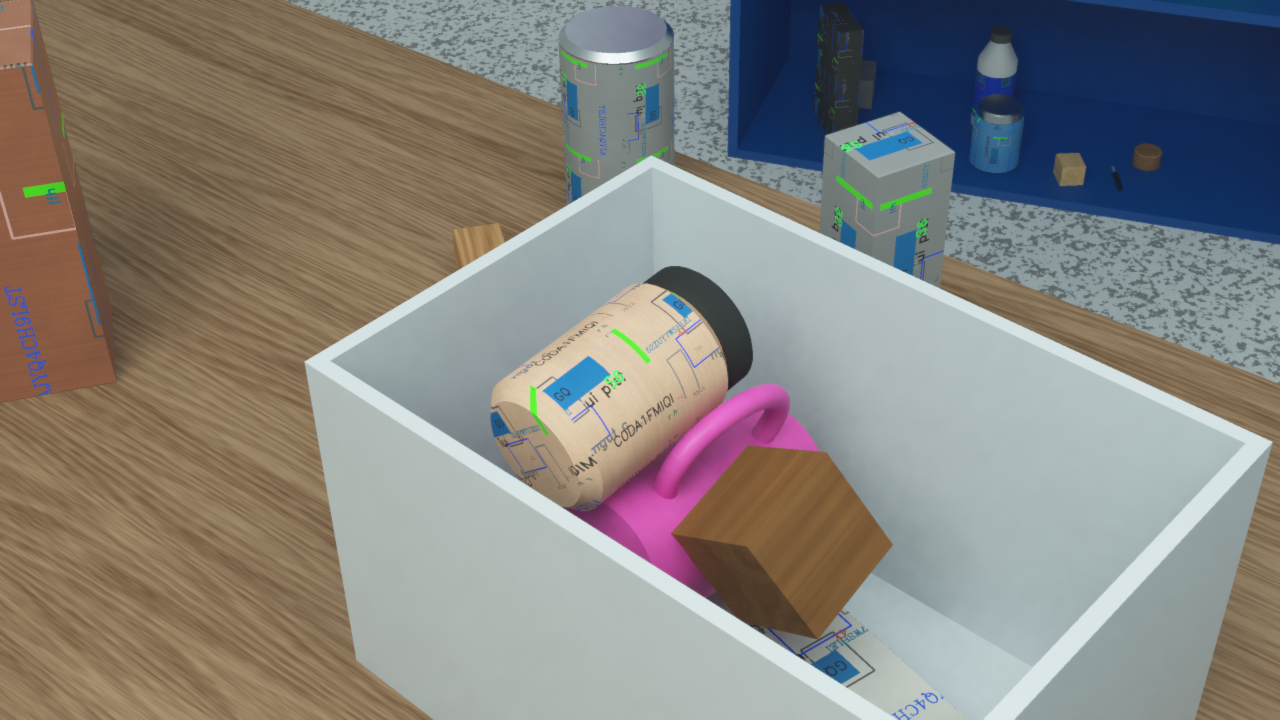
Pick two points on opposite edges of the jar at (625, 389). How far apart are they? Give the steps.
Real size ≈ 5.8 cm
Opposite edges: (574, 326), (670, 444)
Size in the image = √((670 − 574)² + (444 − 326)²) = 152 px
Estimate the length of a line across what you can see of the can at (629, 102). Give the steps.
Real size ≈ 6.4 cm
Opposite edges: (562, 106), (673, 101)
Size in the image = √((673 − 562)² + (106 − 101)²) = 111 px
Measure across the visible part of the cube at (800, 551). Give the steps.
Real size ≈ 6.9 cm
Opposite edges: (718, 480), (851, 595)
Size in the image = √((851 − 718)² + (595 − 480)²) = 176 px
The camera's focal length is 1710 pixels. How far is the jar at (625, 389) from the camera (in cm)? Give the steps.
Distance = focal length × real size / size in the image = 1710 × 5.8 / 152 = 65.2 cm
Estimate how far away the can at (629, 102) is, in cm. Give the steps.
Distance = focal length × real size / size in the image = 1710 × 6.4 / 111 = 98.6 cm
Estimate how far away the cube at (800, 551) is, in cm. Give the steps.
Distance = focal length × real size / size in the image = 1710 × 6.9 / 176 = 67.0 cm
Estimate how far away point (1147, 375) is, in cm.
91.6
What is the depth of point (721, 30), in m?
2.75
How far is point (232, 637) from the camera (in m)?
0.78
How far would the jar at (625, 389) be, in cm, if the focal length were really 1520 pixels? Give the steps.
Distance = focal length × real size / size in the image = 1520 × 5.8 / 152 = 58.0 cm
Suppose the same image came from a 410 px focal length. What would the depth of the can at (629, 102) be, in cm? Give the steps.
Distance = focal length × real size / size in the image = 410 × 6.4 / 111 = 23.6 cm
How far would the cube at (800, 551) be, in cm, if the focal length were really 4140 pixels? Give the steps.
Distance = focal length × real size / size in the image = 4140 × 6.9 / 176 = 162.3 cm
